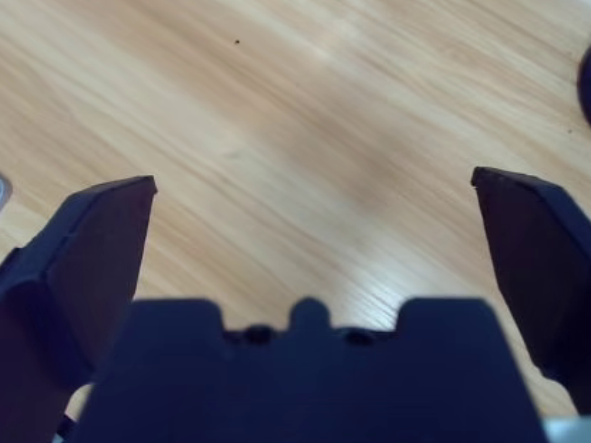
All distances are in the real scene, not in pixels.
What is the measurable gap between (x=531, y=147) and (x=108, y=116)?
325mm

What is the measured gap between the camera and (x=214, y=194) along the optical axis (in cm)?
32.3

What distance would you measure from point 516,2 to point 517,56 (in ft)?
0.144

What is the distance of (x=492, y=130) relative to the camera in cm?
30.8

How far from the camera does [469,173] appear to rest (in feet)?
1.010

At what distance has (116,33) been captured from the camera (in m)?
0.339

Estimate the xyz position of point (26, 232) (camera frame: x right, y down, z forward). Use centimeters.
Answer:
(-20.8, 0.9, 33.4)

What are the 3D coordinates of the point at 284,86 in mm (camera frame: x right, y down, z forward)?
(-9, -105, 324)

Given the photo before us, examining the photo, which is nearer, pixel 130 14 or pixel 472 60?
pixel 472 60

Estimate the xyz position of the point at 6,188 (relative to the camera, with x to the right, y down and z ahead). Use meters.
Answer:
(-0.226, -0.026, 0.335)

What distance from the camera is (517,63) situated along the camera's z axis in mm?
309

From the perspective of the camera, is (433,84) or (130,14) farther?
(130,14)

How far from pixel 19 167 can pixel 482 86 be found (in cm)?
36.6

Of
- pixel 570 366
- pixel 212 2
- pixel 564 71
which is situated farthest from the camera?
pixel 212 2

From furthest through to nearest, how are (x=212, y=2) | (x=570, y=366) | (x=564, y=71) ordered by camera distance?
(x=212, y=2) > (x=564, y=71) > (x=570, y=366)

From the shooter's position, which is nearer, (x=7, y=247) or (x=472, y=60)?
(x=472, y=60)

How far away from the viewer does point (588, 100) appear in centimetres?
29.7

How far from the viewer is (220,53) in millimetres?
331

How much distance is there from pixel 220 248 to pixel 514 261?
24.7 centimetres

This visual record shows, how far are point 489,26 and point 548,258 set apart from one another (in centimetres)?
29.4

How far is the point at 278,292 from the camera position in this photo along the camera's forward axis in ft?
1.032

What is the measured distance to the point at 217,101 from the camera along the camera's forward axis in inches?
12.93

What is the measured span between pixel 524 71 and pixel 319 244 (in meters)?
0.202
